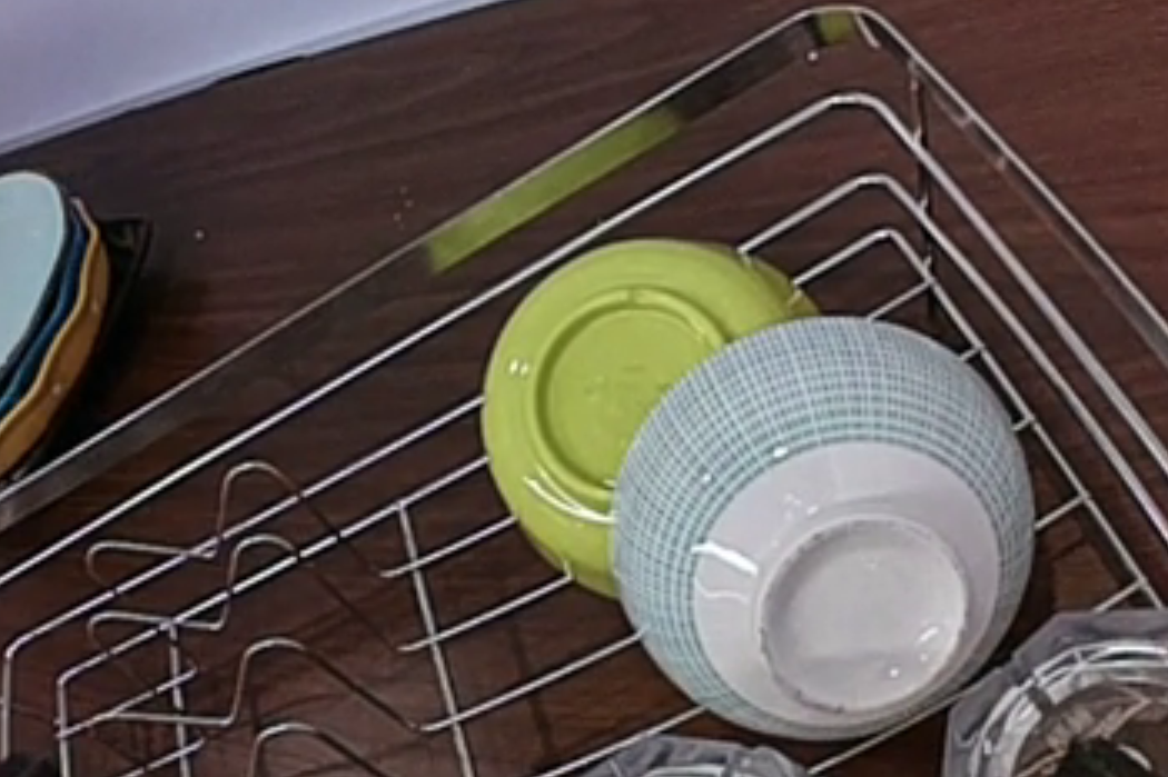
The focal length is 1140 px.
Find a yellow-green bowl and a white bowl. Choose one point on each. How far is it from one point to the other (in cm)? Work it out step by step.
Yellow-green bowl: at (619, 321), depth ≈ 30.6 cm
White bowl: at (829, 485), depth ≈ 23.4 cm
Difference in the image plane ≈ 5.1 cm
Depth difference = 30.6 − 23.4 = 7.2 cm
Total distance = √(difference in the image plane² + depth difference²) = √(5.1² + 7.2²) = 8.8 cm
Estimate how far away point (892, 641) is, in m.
0.225
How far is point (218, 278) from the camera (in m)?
0.571
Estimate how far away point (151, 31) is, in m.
0.728
